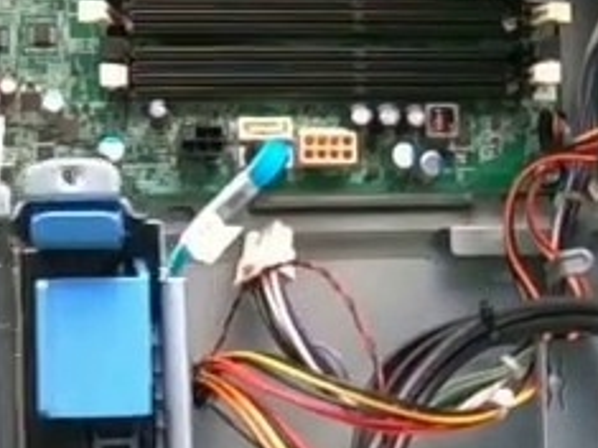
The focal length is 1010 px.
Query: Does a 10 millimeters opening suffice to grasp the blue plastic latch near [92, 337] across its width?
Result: no
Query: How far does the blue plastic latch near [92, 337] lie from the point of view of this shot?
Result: Maybe 188 millimeters.
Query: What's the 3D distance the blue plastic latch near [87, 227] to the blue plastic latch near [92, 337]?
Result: Around 21 millimeters.
